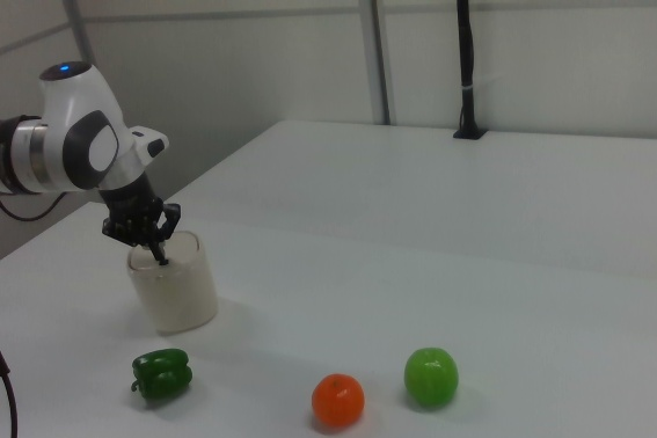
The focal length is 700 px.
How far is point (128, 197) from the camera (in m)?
1.067
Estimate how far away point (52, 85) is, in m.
0.921
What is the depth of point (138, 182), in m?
1.069
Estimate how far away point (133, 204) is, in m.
1.077
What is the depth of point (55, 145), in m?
0.893
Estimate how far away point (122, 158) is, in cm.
101.8
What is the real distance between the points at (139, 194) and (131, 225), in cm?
7.2
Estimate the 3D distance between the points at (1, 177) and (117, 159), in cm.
15.6
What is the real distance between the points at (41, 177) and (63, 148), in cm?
5.4
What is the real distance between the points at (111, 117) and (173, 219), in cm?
21.0
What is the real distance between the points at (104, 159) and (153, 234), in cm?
22.6
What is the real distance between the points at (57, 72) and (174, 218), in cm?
28.6
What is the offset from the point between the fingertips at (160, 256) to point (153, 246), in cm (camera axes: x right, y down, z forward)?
-0.4, -1.7, -2.7
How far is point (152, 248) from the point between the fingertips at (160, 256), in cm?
3.2
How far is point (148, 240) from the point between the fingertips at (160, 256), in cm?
4.8
